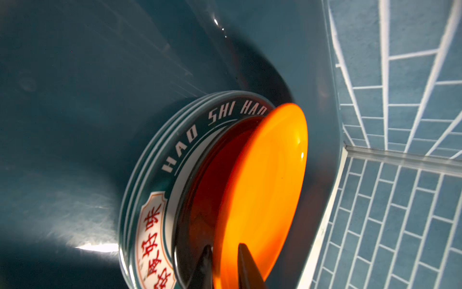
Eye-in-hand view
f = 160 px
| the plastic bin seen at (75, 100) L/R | Left. |
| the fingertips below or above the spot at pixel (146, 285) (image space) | Above. |
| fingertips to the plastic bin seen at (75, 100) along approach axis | 2.2 centimeters. |
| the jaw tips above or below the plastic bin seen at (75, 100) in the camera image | Below. |
